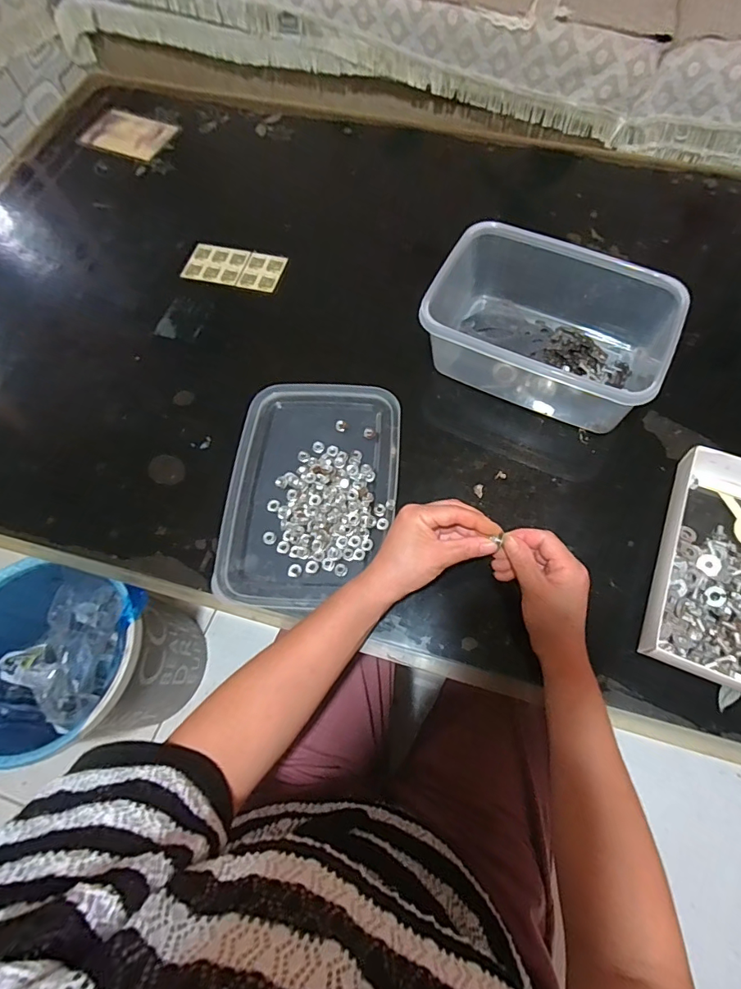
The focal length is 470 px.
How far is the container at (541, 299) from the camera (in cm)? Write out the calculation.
Edge pixels: (428, 287), (668, 369)
Physical span: about 28.1 cm
Apparent span = sqrt((668 - 428)^2 + (369 - 287)^2) = 254 px
Distance = focal length * physical span / apparent span = 470 * 28.1 / 254 = 52.0 cm
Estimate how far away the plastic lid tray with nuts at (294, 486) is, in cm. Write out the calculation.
Edge pixels: (303, 384), (303, 616)
Physical span: about 24.0 cm
Apparent span = 616 - 384 = 232 px
Distance = focal length * physical span / apparent span = 470 * 24.0 / 232 = 48.6 cm
